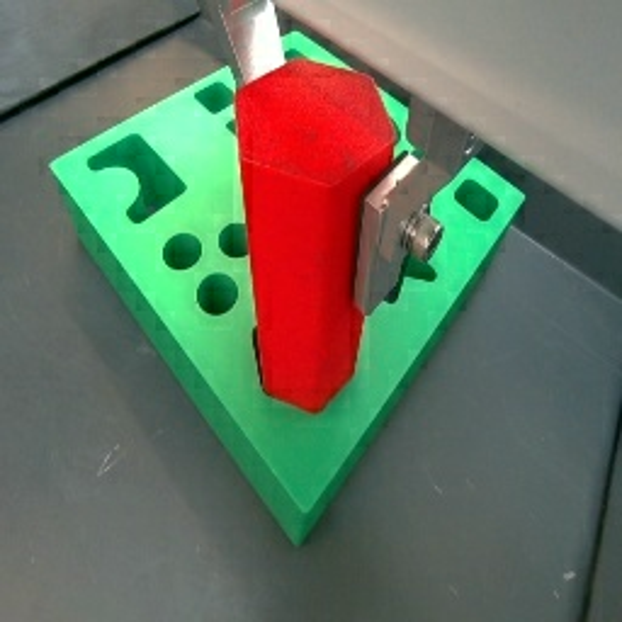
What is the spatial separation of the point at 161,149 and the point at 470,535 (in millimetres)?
262

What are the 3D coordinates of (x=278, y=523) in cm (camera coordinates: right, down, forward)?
(-1.4, 8.6, 20.3)

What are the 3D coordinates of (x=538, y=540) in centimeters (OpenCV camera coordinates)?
(13.1, 9.7, 21.0)

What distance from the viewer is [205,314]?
7.83 inches

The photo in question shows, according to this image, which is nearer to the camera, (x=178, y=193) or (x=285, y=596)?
(x=285, y=596)

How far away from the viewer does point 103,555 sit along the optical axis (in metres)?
0.189

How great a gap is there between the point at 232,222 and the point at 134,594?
15.6 centimetres

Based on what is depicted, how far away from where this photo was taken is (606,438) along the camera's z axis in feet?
0.796

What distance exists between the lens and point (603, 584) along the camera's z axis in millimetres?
195

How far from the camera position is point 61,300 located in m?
0.254

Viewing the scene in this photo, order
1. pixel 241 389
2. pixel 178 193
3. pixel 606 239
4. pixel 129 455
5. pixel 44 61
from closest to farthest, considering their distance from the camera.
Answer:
pixel 241 389 < pixel 129 455 < pixel 178 193 < pixel 606 239 < pixel 44 61

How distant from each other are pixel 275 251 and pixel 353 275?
0.030m

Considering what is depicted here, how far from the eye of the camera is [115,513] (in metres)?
0.198

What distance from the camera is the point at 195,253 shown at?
0.760 feet

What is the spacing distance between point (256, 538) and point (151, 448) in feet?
0.233

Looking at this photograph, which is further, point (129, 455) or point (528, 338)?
point (528, 338)

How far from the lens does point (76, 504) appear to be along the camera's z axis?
7.80 inches

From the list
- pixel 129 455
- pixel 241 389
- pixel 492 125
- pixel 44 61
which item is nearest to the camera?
pixel 492 125

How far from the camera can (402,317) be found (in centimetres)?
20.9

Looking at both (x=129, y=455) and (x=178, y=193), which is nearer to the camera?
(x=129, y=455)

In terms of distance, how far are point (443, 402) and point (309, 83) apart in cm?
17.8

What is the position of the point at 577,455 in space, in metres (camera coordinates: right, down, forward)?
(0.171, 0.068, 0.235)

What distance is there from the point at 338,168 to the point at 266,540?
0.154 meters
